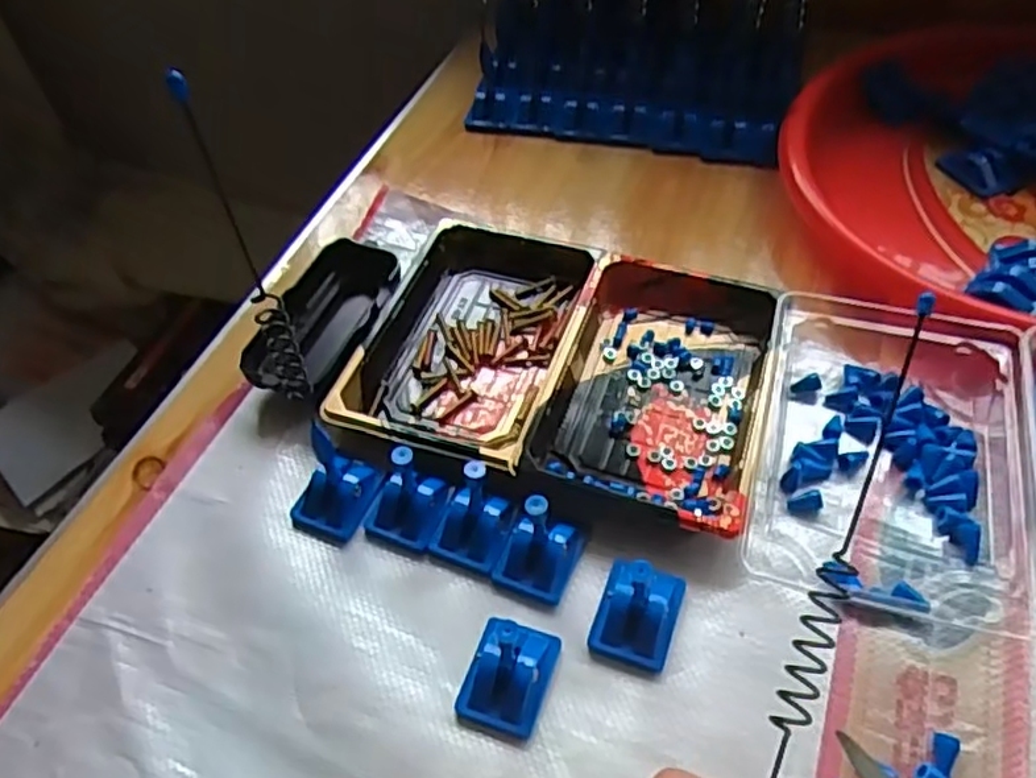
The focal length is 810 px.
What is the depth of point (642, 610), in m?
0.34
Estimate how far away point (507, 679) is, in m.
0.33
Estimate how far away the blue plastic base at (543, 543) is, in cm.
37.2
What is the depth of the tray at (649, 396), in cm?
42.4
